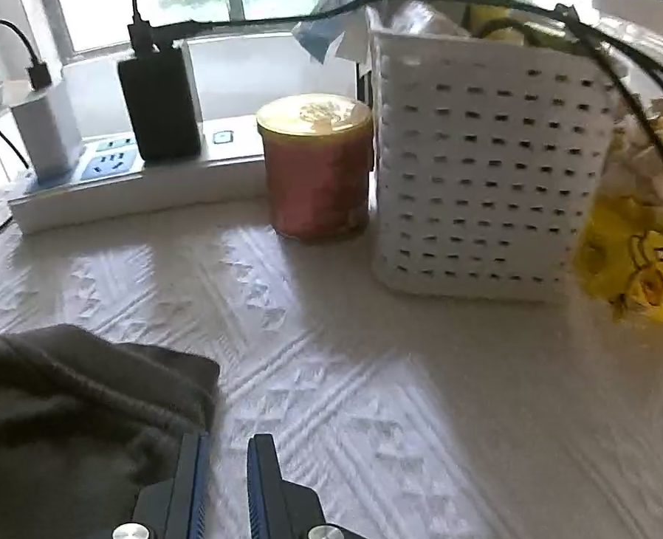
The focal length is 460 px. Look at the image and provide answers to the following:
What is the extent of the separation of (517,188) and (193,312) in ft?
0.483

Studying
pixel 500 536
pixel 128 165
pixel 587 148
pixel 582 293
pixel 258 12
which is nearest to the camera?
pixel 500 536

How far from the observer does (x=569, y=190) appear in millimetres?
164

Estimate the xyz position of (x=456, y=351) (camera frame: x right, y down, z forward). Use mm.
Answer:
(52, 32, 180)

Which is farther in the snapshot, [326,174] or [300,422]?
[326,174]

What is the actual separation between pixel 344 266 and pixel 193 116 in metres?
0.120

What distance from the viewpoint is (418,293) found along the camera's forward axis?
0.662ft

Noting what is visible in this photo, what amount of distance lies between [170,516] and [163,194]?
20.8 centimetres

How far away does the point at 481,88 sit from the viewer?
0.144 m

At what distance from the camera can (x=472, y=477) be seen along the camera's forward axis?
0.456 ft

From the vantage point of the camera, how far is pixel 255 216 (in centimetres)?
24.7

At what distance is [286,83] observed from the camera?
1565 mm

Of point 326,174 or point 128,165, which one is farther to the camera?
point 128,165

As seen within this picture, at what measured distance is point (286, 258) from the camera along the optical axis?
0.222 meters

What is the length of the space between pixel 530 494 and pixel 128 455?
0.132 m

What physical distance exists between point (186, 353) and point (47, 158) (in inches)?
6.79

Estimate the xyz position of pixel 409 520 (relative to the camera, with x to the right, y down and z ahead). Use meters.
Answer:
(0.029, 0.078, 0.128)

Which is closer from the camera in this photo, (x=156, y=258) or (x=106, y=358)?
(x=106, y=358)

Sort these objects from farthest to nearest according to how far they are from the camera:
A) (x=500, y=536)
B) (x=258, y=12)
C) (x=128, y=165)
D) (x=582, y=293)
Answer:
(x=258, y=12) > (x=128, y=165) > (x=582, y=293) > (x=500, y=536)

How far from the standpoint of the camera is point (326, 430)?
5.99 inches

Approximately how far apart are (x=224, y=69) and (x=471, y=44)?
5.337 feet

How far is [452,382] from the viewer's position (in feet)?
0.553

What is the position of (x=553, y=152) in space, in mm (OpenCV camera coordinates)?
(86, -46, 155)
